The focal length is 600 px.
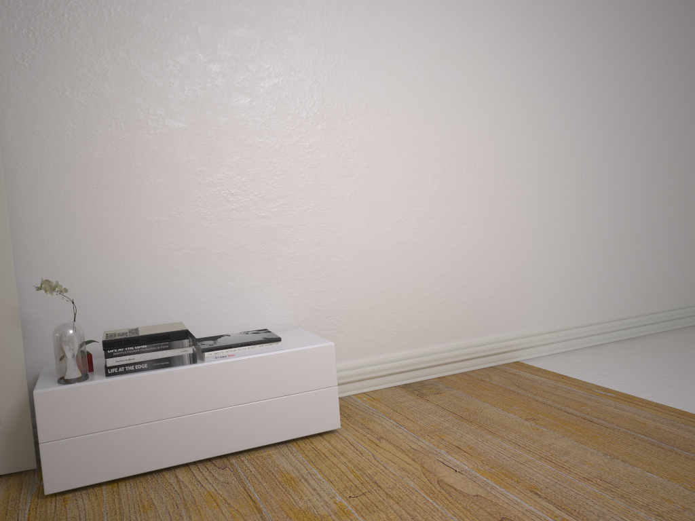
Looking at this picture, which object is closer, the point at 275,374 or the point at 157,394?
the point at 157,394

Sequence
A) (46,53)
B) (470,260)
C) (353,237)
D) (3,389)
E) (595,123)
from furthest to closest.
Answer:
(595,123) → (470,260) → (353,237) → (46,53) → (3,389)

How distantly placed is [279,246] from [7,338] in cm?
128

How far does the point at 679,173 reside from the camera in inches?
173

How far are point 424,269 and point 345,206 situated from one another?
2.02 ft

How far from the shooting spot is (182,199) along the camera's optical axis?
292cm

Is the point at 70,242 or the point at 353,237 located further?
the point at 353,237

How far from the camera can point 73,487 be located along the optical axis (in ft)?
7.52

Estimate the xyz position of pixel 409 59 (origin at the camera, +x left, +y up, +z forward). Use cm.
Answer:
(-22, 115, 341)

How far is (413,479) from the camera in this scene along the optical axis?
2231 mm

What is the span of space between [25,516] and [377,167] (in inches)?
89.1

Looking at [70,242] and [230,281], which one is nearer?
[70,242]

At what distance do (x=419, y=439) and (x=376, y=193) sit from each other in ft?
4.56

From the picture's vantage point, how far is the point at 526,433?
2606 millimetres

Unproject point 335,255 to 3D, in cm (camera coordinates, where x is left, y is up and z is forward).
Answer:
(20, 3, 327)

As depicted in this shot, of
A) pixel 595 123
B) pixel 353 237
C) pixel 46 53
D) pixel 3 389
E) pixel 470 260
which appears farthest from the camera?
pixel 595 123

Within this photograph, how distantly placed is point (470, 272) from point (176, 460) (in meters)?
1.98

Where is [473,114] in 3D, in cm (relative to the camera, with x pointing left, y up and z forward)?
(-61, 88, 361)

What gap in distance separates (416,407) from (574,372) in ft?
3.54

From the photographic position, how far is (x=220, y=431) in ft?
8.27

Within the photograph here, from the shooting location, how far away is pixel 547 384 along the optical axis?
3.28m

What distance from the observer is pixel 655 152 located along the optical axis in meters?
4.27

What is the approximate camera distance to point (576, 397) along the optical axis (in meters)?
3.04
